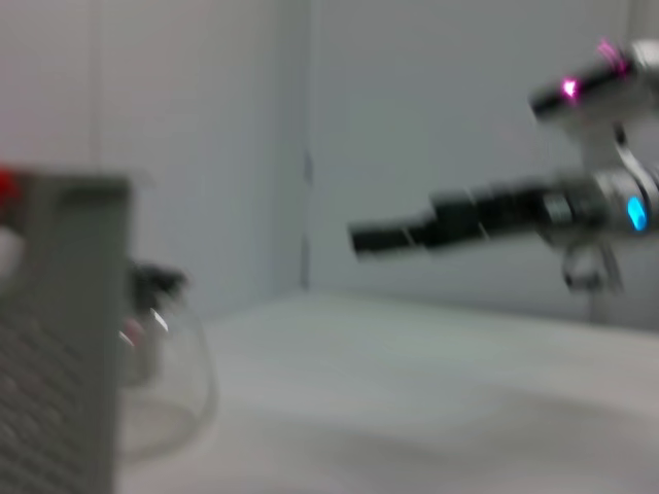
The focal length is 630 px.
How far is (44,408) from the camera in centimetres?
24.6

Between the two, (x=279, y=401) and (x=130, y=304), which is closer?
(x=130, y=304)

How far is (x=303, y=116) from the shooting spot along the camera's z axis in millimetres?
914

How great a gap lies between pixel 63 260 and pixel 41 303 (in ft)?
0.059

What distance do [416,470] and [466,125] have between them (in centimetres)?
55.5

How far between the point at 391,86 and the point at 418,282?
0.280 metres

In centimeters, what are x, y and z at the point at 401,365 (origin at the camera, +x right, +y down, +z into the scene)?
(7.8, 11.5, 62.6)

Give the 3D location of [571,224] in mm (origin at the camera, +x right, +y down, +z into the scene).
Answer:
(140, -15, 356)

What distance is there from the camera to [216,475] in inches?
15.87

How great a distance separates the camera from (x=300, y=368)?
60.8cm

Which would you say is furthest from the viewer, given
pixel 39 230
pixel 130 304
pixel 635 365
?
pixel 635 365

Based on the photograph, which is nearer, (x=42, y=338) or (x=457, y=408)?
(x=42, y=338)

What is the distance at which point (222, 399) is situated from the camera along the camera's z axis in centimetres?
52.8

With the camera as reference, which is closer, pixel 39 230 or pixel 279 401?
pixel 39 230

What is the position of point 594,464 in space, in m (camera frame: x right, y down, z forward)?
(0.186, 0.146, 0.433)

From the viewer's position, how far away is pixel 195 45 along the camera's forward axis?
2.263ft

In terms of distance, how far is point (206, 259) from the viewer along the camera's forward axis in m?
0.746

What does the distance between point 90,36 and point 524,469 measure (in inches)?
19.67

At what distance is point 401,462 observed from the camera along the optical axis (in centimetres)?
42.7

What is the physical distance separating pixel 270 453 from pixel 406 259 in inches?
20.03

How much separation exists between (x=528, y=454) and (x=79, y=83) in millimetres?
476

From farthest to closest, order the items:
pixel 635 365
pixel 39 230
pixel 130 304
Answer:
pixel 635 365 → pixel 130 304 → pixel 39 230

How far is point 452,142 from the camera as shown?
861 mm
